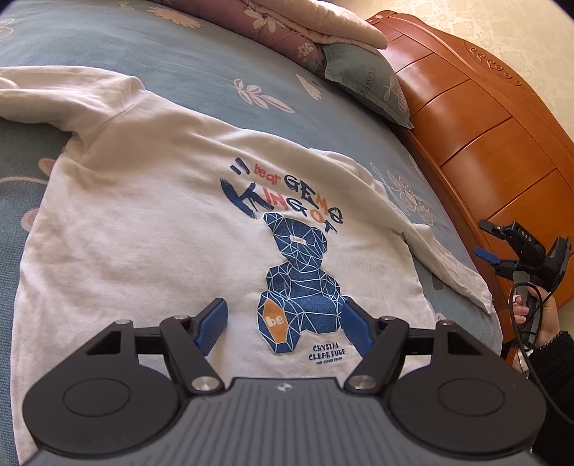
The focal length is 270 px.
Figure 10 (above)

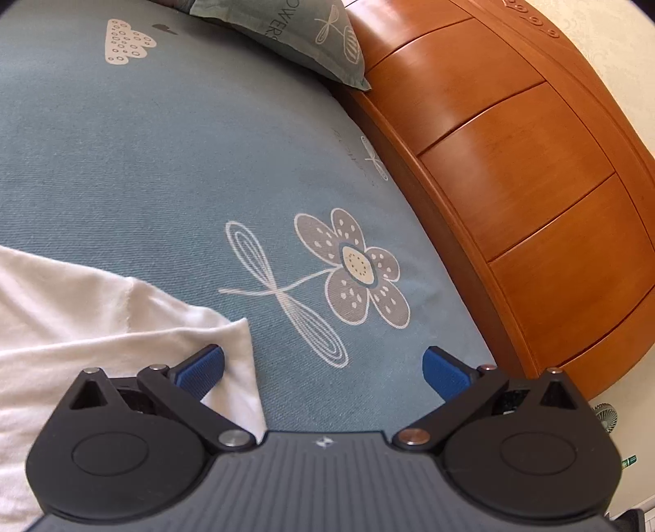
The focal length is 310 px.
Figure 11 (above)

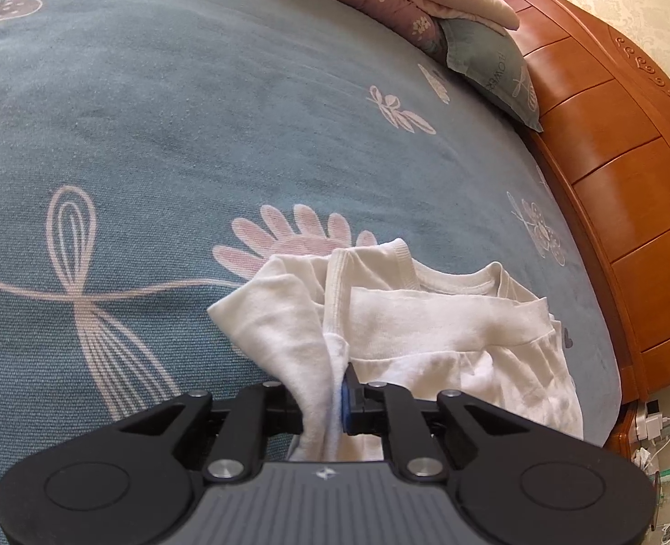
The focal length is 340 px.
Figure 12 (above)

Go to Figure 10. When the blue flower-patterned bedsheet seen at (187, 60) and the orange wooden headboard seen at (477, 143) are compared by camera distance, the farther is the orange wooden headboard.
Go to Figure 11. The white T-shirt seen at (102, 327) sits 0.102 m from the camera.
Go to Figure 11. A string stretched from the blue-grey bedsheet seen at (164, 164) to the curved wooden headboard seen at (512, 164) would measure 0.585 m.
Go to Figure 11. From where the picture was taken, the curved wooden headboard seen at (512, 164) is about 0.486 m away.
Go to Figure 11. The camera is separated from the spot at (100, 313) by 0.104 m.
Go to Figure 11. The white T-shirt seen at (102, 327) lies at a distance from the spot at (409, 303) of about 0.310 m.
